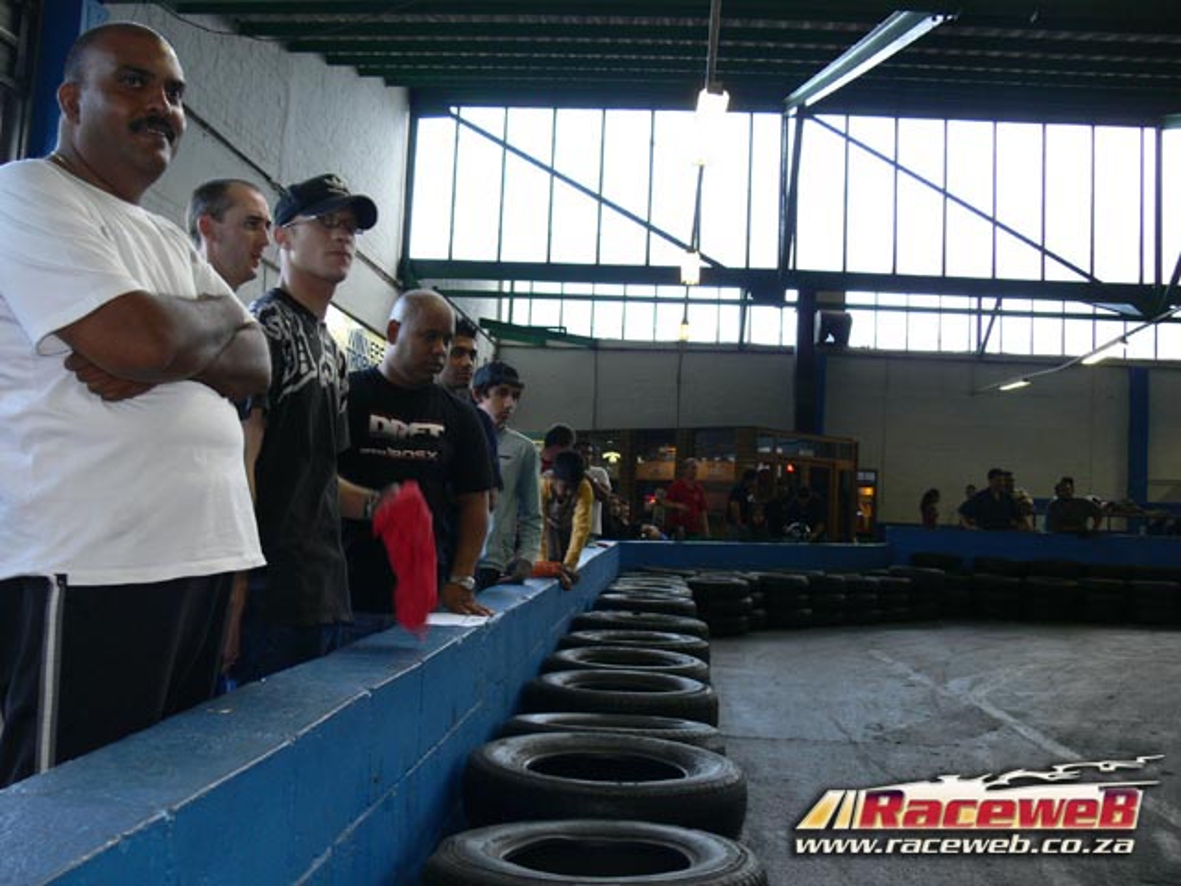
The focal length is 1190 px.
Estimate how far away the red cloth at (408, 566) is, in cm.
265.0
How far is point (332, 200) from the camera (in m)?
2.665
